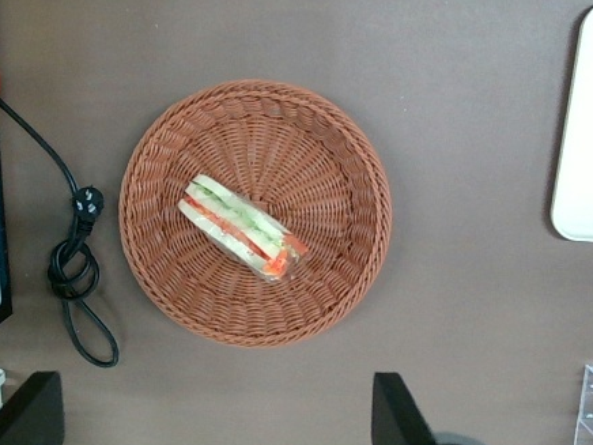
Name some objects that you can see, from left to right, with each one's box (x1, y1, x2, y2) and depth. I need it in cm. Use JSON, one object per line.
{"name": "brown wicker basket", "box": [120, 80, 392, 347], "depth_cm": 58.9}
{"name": "wrapped sandwich", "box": [178, 174, 307, 282], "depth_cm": 51.9}

